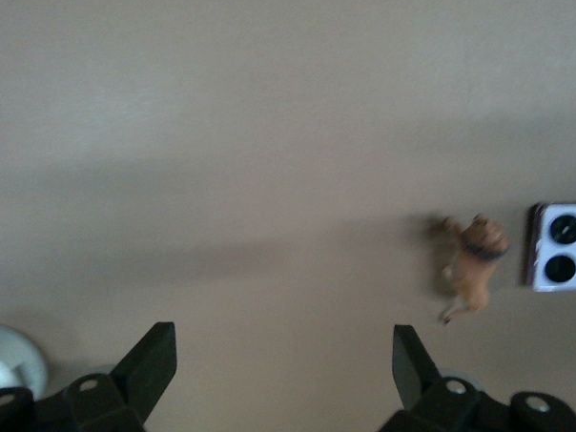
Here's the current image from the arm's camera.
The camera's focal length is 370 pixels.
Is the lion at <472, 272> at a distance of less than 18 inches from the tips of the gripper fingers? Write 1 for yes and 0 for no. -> 1
